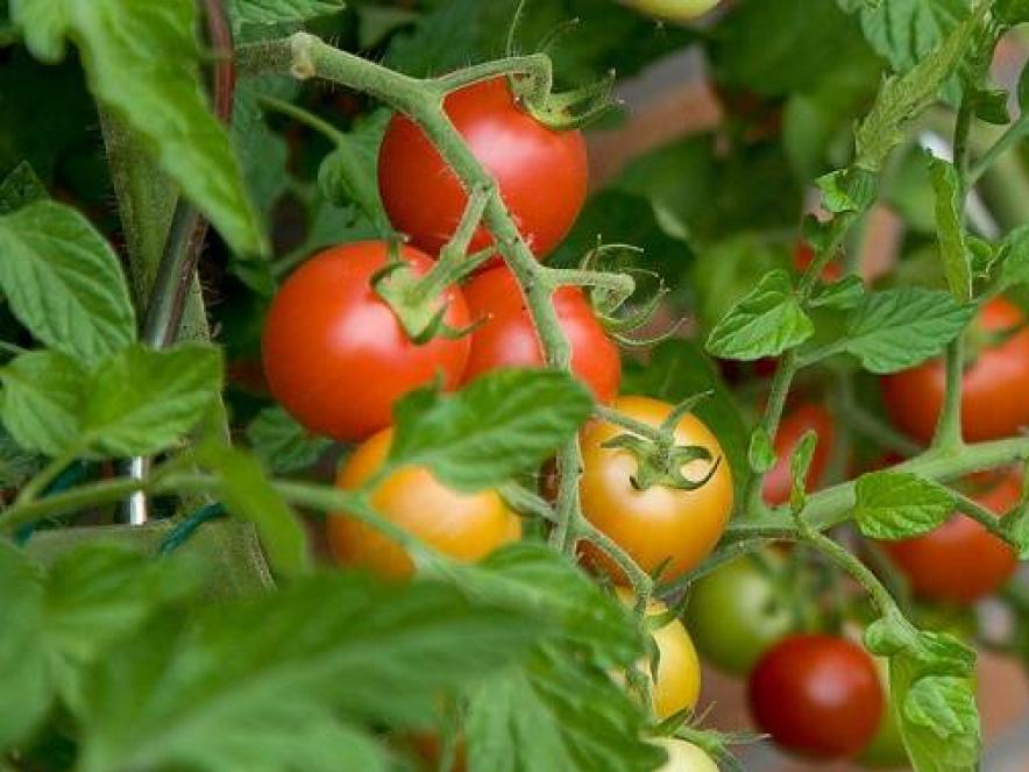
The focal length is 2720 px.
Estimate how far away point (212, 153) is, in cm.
51.3
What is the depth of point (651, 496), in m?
0.652
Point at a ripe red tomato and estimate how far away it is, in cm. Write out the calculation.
Position in the image: (350, 344)
Opposite edges: (262, 361), (468, 319)
Span in pixels = sqrt((468 - 262)^2 + (361 - 319)^2) = 210 px
True span ≈ 4.9 cm
Distance = focal length * true span / span in pixels = 2720 * 4.9 / 210 = 63.5 cm
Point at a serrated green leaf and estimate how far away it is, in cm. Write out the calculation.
Position in the image: (490, 426)
Opposite edges: (391, 450), (593, 401)
Span in pixels = sqrt((593 - 391)^2 + (450 - 401)^2) = 208 px
True span ≈ 4.1 cm
Distance = focal length * true span / span in pixels = 2720 * 4.1 / 208 = 53.6 cm
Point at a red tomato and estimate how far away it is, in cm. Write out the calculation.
Position in the image: (502, 151)
Opposite edges: (380, 172), (586, 170)
Span in pixels = sqrt((586 - 380)^2 + (172 - 170)^2) = 206 px
True span ≈ 5.0 cm
Distance = focal length * true span / span in pixels = 2720 * 5.0 / 206 = 66.0 cm
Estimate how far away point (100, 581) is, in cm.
50.0
